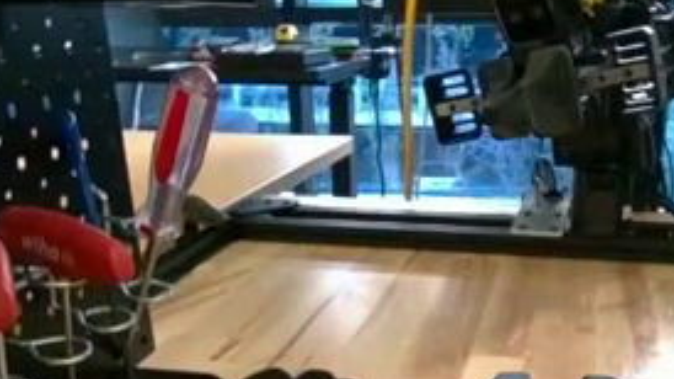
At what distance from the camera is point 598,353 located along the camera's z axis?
0.53 metres

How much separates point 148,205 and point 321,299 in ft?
0.88

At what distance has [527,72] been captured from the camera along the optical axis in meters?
0.55

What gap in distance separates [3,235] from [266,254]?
42.3cm

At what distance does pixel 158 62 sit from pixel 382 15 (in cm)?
142.6

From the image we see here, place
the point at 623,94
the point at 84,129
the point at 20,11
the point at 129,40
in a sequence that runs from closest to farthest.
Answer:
the point at 20,11
the point at 84,129
the point at 623,94
the point at 129,40

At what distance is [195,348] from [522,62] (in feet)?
1.02

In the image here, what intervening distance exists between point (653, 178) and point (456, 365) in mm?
314

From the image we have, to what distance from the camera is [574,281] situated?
2.215 ft

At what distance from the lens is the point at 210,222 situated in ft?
2.77

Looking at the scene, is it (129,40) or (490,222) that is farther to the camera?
(129,40)

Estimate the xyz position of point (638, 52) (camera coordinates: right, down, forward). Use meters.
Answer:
(0.210, -0.096, 0.542)

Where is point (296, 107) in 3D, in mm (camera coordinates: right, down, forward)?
(-140, -307, 3148)

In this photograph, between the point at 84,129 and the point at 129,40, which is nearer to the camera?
the point at 84,129

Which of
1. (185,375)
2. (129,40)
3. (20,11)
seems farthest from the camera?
(129,40)

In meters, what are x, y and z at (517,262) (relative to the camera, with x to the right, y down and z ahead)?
(0.171, 0.068, 0.735)

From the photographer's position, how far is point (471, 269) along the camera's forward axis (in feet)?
2.35

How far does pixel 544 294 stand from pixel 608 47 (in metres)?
0.21

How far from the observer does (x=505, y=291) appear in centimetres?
66.3

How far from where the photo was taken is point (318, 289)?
0.69m

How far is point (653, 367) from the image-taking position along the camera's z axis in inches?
19.98

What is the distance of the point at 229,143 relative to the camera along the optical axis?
4.632 ft
